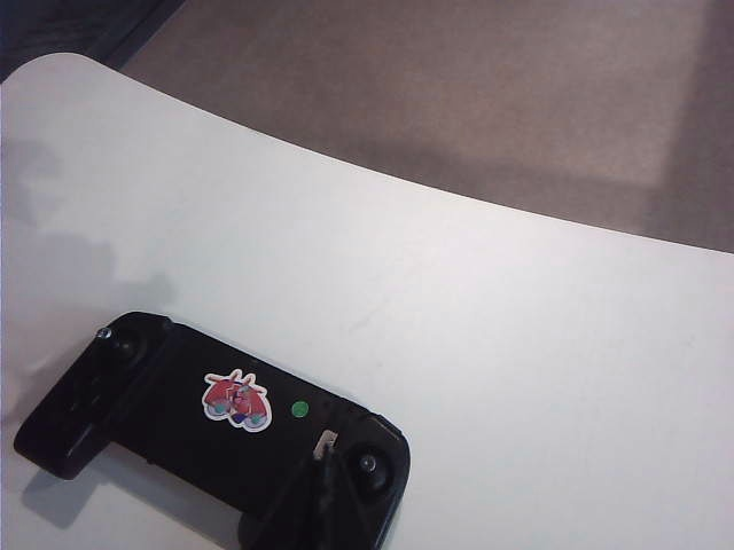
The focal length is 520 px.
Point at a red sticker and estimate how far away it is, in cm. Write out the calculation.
Pixel: (236, 399)
Edge pixels: (202, 401), (268, 401)
Size in pixels = 268 − 202 = 66 px
Physical size ≈ 3.9 cm
Depth = focal length × physical size / size in pixels = 520 × 3.9 / 66 = 30.7 cm
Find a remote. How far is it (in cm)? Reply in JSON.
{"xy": [218, 430], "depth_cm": 29.8}
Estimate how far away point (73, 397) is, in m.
0.304
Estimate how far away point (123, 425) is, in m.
0.301
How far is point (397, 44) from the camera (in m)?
1.329
